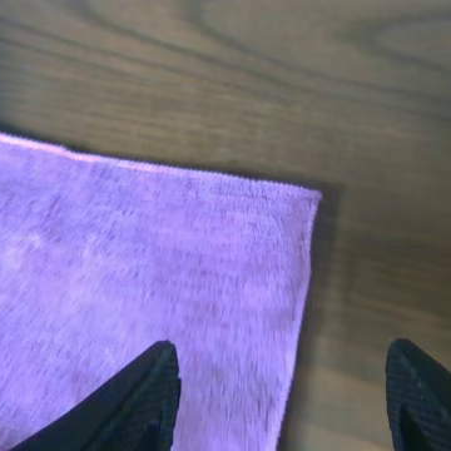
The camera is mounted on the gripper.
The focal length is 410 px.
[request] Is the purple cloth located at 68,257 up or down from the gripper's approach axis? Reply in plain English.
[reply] In the end effector's frame, the vertical direction toward the purple cloth located at 68,257 is down.
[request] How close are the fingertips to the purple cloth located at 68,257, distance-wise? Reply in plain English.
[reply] Measured at the fingertips, my distance to the purple cloth located at 68,257 is 16.0 cm.
